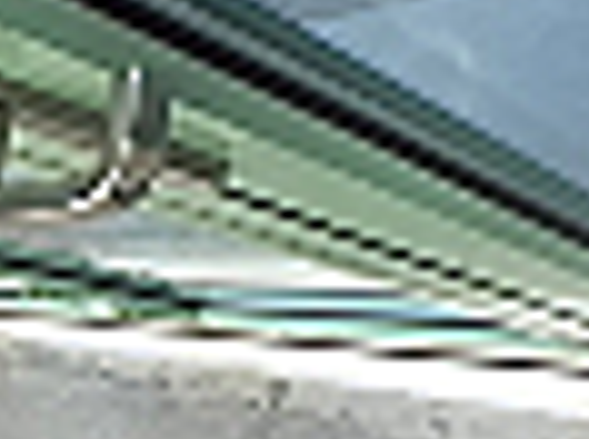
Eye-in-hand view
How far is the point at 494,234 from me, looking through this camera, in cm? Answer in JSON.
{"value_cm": 60.3}
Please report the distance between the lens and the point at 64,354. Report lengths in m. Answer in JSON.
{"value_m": 2.099}
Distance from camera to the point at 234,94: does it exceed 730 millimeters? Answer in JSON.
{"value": false}
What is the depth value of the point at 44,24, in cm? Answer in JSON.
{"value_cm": 35.5}
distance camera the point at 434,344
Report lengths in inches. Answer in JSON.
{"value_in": 54.5}
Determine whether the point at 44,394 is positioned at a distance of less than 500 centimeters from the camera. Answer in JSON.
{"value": true}
